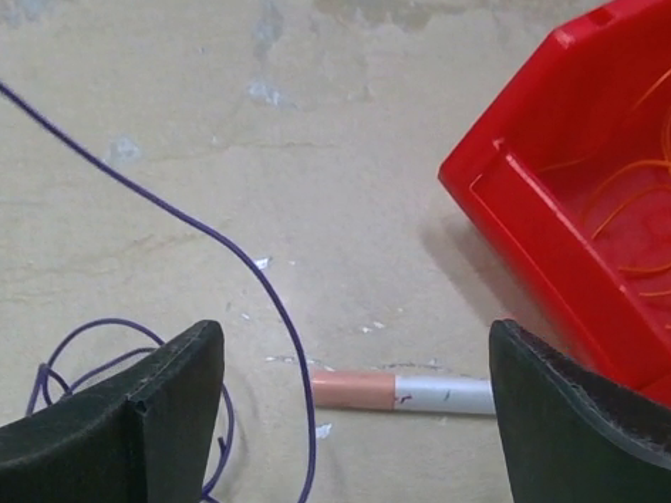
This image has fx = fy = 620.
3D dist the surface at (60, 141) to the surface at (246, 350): 133 millimetres.
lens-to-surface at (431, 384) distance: 216 millimetres.
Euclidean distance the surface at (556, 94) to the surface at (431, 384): 110 millimetres.
